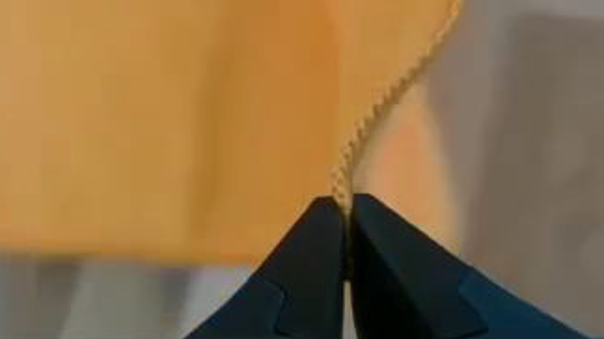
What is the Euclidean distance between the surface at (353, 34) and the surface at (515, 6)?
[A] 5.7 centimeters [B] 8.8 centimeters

[A] 5.7 centimeters

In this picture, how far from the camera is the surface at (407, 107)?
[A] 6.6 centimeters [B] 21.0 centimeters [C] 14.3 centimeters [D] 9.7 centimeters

[B] 21.0 centimeters

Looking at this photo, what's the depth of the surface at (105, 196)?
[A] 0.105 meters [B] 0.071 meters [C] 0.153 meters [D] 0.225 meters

[D] 0.225 meters

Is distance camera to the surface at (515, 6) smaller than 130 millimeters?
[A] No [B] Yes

[A] No

